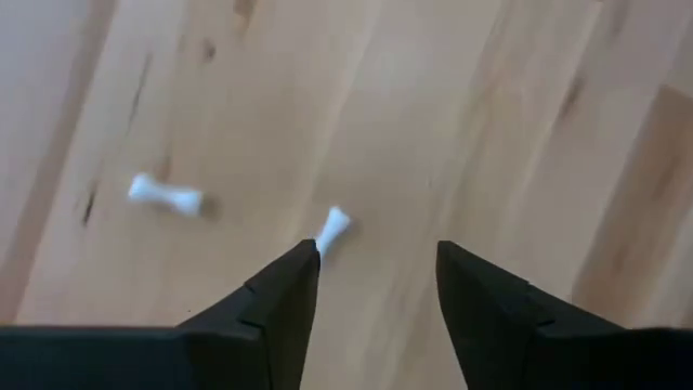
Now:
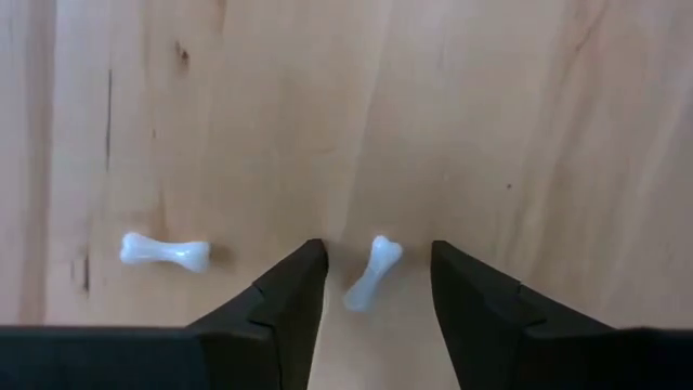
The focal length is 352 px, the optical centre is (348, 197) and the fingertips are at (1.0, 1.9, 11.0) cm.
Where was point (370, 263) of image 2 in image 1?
[326, 228]
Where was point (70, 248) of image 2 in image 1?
[82, 182]
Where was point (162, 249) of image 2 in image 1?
[164, 194]
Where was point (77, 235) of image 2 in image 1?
[90, 172]
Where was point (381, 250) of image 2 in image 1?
[335, 219]
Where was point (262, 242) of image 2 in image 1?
[243, 200]
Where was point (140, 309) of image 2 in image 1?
[131, 244]
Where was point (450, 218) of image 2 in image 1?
[386, 201]
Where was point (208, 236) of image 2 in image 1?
[201, 188]
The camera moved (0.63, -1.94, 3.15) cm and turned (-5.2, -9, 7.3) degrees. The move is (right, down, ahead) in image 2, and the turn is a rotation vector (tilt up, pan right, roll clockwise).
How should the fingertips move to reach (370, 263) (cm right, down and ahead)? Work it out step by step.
In image 1: (326, 228)
Lens distortion: small
Corrected for the turn = (326, 228) rotated by (5.2, 9, -7.3) degrees = (383, 195)
Disparity in y = 195 - 263 = -68 px
Pixels from centre = 195 - 197 = -2 px
Depth = (focal length * move down - pixels from centre * move ahead) / disparity = (352 * (-1.94) - (-2) * 3.15) / (-68) = (-682.88 - (-6.3)) / (-68) = -676.58 / (-68) = 9.9 cm
Right of the camera = (x - centre x) * depth / focal length = (370 - 348) * 9.9 / 352 = 0.6 cm
Down from the camera = (y - centre y) * depth / focal length = (263 - 197) * 9.9 / 352 = 1.9 cm
Offset = (right, down, depth) - fingertips = (0.6, 1.9, 9.9) - (1.0, 1.9, 11.0) = (-0.4, 0.0, -1.1) cm
Would closing now pinch that exact spot? yes
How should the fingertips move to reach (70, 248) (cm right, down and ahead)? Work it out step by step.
In image 1: (82, 182)
Lens distortion: small
Corrected for the turn = (82, 182) rotated by (5.2, 9, -7.3) degrees = (158, 180)
Disparity in x = 158 - 70 = 88 px
Pixels from centre = 158 - 348 = -190 px
Depth = (focal length * move right - pixels from centre * move ahead) / disparity = (352 * 0.63 - (-190) * 3.15) / 88 = (221.76 - (-598.5)) / 88 = 820.26 / 88 = 9.3 cm
Right of the camera = (x - centre x) * depth / focal length = (70 - 348) * 9.3 / 352 = -7.3 cm
Down from the camera = (y - centre y) * depth / focal length = (248 - 197) * 9.3 / 352 = 1.3 cm
Offset = (right, down, depth) - fingertips = (-7.3, 1.3, 9.3) - (1.0, 1.9, 11.0) = (-8.3, -0.6, -1.7) cm
Would closing now pinch that exact spot? no
